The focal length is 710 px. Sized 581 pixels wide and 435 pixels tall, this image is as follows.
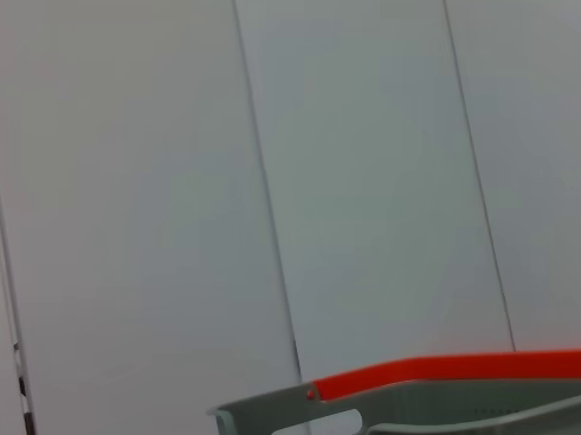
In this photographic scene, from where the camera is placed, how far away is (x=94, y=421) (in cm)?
85.5

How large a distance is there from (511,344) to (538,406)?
0.253 ft

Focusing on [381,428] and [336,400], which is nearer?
[381,428]

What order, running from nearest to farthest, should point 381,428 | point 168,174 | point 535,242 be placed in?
point 381,428, point 535,242, point 168,174

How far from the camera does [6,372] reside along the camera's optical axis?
822mm

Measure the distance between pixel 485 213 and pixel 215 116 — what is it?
0.445 m

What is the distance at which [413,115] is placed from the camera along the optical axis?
791 millimetres

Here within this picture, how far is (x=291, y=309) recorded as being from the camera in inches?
39.49

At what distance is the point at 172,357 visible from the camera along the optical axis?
915 millimetres

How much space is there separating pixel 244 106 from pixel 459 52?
388 mm

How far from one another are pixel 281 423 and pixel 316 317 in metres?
0.273

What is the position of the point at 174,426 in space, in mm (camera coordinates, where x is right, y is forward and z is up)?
(-144, 899, -261)

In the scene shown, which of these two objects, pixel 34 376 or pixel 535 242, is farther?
pixel 34 376

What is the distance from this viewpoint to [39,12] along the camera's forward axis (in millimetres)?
923

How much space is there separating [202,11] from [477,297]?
58.1cm

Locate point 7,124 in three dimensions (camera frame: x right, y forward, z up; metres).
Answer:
(-0.338, 0.879, 0.111)

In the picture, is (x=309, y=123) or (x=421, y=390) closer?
(x=421, y=390)

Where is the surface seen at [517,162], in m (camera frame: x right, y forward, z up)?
(0.216, 0.679, 0.052)

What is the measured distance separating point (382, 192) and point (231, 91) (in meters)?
0.311

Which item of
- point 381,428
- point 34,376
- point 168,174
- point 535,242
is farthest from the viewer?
point 168,174

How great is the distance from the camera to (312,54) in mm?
928

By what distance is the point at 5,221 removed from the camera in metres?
0.856

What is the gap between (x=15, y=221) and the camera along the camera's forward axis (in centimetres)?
86.1
